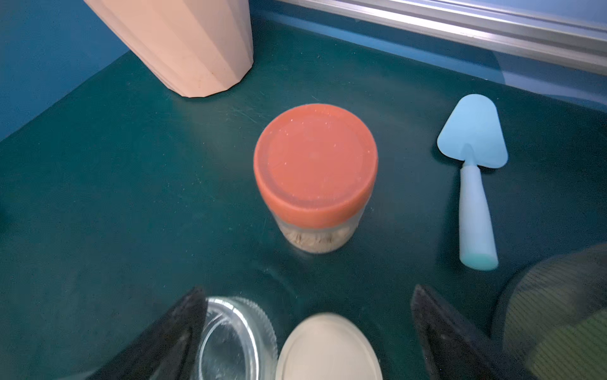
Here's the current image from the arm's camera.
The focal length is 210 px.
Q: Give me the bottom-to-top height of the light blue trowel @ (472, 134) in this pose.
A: ~1.4in.
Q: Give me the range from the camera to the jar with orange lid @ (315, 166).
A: ~5.1in.
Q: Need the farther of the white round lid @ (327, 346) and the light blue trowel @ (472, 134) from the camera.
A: The light blue trowel.
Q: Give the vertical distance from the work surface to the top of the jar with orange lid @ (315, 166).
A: ~4.5in.
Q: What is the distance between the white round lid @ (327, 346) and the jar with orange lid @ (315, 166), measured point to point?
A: ~5.4in.
